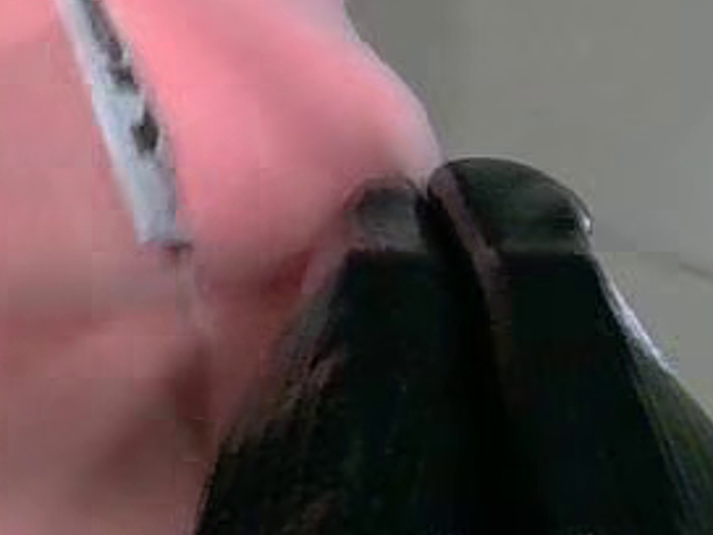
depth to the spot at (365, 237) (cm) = 8.1
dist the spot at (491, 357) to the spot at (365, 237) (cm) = 1.7
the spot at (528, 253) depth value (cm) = 7.6
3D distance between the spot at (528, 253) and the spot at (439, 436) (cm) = 1.8
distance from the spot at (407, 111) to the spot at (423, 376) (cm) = 4.3
